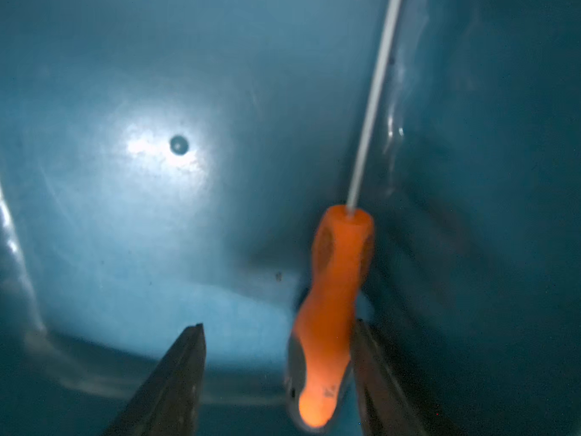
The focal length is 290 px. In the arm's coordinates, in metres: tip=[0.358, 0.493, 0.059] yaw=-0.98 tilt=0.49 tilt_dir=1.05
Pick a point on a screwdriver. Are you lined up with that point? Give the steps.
Screwdriver: pixel (334, 282)
Where the gripper would land: (289, 308)
Error right in the picture ≈ 0.018 m
Error up in the picture ≈ 0.020 m
Picture right, in the arm's axes = (cos(yaw), sin(yaw)) = (cos(-0.98), sin(-0.98)) = (0.557, -0.830)
Picture up, in the arm's axes = (-sin(yaw), cos(yaw)) = (0.830, 0.557)
Move = error right × picture right + error up × picture up = 0.018 × (0.557, -0.830) + 0.020 × (0.830, 0.557) = (0.027, -0.004) m
Target = tip + move = (0.358, 0.493) + (0.027, -0.004) = (0.385, 0.489) m
Distance to move = √(0.027² + (-0.004)²) = 0.027 m
Lined up (within 0.02 m)? 0.027 ≥ 0.02, so no
